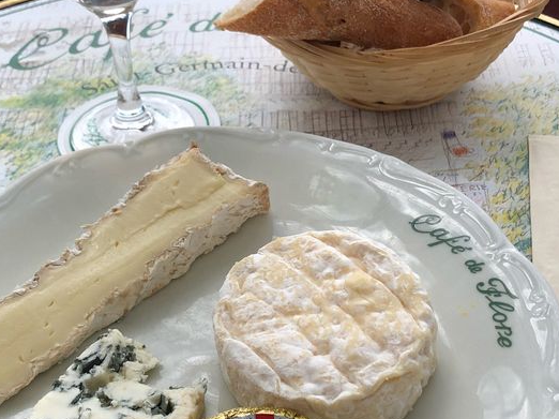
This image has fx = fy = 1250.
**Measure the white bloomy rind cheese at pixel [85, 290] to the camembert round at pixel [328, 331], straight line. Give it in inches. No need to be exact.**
3

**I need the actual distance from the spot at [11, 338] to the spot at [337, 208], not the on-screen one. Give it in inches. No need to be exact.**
5

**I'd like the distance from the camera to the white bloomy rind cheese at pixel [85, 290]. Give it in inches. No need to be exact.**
16

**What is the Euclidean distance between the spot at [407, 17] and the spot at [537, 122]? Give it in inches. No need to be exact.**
3

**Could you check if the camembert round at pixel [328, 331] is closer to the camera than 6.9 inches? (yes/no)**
No

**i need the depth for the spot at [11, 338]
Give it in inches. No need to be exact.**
16

